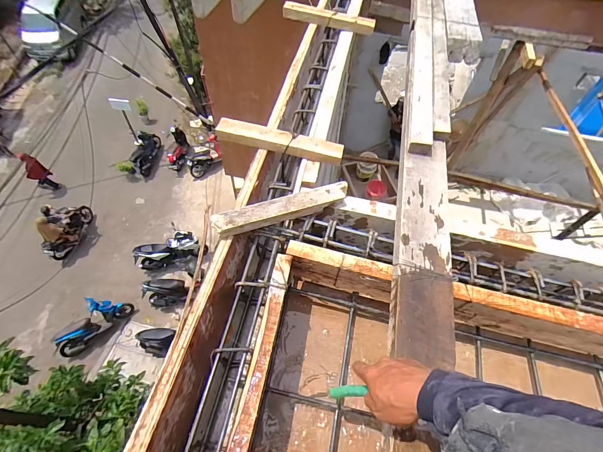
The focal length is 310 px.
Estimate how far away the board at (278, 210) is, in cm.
76.6
